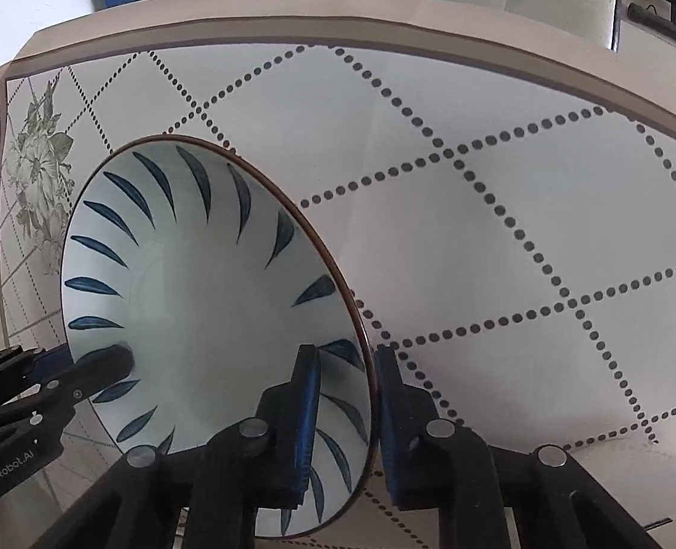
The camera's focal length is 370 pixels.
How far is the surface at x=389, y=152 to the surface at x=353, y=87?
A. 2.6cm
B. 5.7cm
A. 2.6cm
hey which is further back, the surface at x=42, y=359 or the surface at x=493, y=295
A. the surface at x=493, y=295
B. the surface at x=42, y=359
B. the surface at x=42, y=359
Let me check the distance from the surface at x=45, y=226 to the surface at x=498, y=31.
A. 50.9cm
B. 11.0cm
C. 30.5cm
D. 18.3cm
C. 30.5cm
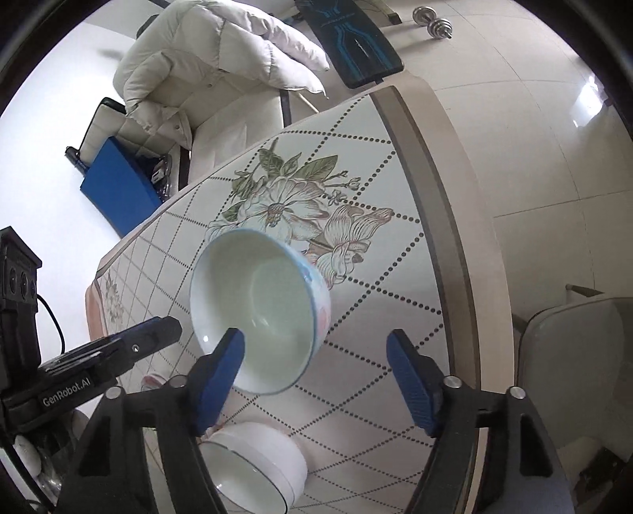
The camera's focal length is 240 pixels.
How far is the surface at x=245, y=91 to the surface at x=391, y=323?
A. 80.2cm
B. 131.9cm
A. 80.2cm
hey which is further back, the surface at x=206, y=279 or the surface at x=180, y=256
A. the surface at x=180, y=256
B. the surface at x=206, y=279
A. the surface at x=180, y=256
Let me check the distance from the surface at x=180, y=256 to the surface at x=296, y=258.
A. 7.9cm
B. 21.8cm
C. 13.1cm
B. 21.8cm
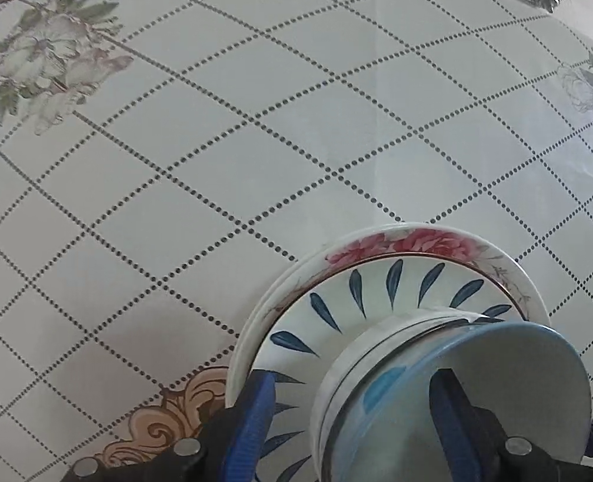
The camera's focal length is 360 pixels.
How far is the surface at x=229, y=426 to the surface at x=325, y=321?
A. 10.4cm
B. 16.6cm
A. 10.4cm
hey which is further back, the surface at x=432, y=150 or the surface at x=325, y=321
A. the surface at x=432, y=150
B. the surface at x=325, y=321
A. the surface at x=432, y=150
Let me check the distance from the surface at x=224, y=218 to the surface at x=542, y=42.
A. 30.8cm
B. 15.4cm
A. 30.8cm
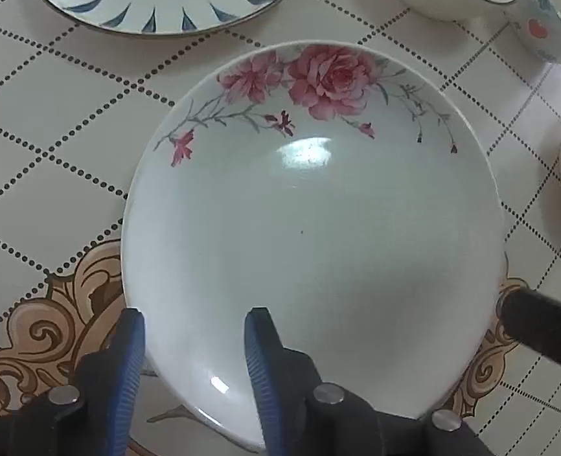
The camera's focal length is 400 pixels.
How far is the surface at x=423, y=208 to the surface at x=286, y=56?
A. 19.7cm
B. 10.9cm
B. 10.9cm
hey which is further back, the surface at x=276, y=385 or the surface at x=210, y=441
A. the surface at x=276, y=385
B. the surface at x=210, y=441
B. the surface at x=210, y=441
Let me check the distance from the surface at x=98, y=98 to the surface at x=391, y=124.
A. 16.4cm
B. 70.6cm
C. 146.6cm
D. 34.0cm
A. 16.4cm
